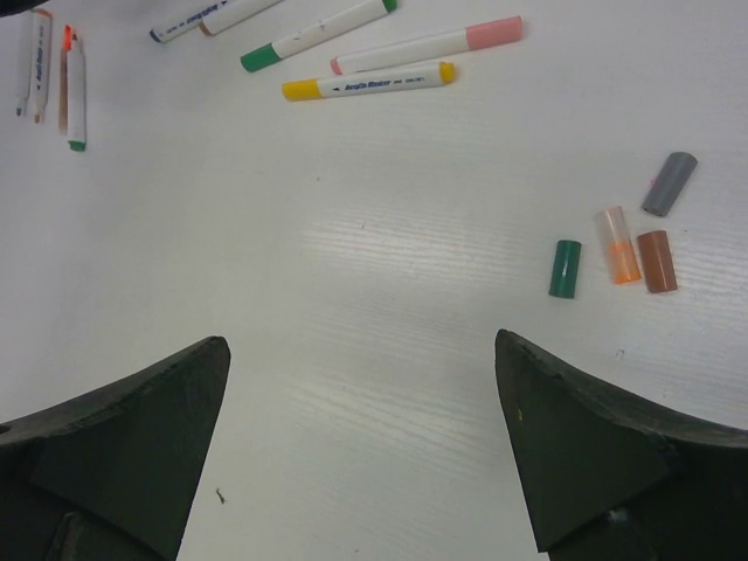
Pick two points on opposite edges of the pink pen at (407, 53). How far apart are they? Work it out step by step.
True size ≈ 12.2 cm
Opposite edges: (332, 71), (524, 26)
Size in the image = √((524 − 332)² + (71 − 26)²) = 197 px
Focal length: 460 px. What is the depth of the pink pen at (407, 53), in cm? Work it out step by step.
Depth = focal length × true size / size in the image = 460 × 12.2 / 197 = 28.5 cm
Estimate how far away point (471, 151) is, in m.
0.270
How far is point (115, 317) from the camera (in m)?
0.396
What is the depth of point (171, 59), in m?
0.381
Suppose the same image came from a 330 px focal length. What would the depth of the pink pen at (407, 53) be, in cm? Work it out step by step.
Depth = focal length × true size / size in the image = 330 × 12.2 / 197 = 20.4 cm
